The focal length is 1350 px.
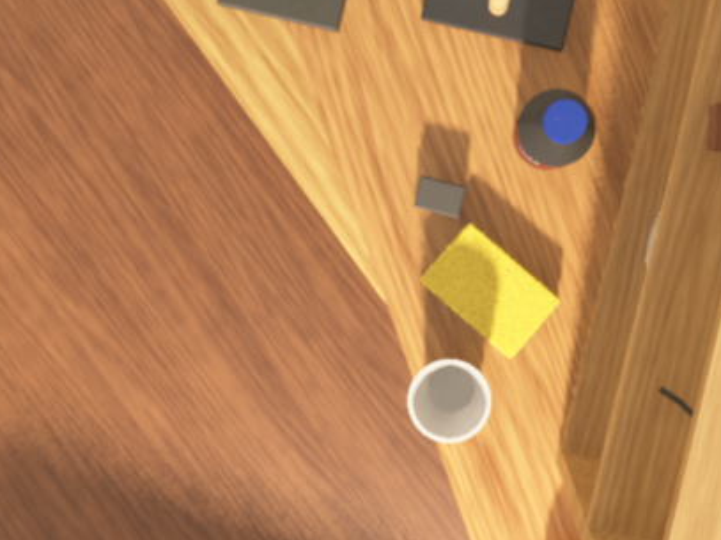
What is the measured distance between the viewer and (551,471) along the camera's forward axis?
117.8 centimetres

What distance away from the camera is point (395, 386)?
6.312ft

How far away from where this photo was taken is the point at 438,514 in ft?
6.33

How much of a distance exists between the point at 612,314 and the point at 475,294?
0.389ft

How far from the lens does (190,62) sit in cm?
192.3

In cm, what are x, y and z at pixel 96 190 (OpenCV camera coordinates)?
(-37.3, -11.4, 194.4)

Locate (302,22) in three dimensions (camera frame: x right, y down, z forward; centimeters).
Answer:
(-5.1, -21.4, 116.0)

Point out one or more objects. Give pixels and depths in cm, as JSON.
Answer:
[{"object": "cup", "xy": [449, 401], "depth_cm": 117.8}, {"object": "sponge", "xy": [489, 289], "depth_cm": 114.9}, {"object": "bottle", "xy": [555, 130], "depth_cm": 93.3}]

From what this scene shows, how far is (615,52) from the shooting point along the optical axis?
1153mm

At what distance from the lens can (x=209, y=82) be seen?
1.92 metres

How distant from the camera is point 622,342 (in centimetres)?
115.2

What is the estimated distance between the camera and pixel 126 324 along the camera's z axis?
195.0cm
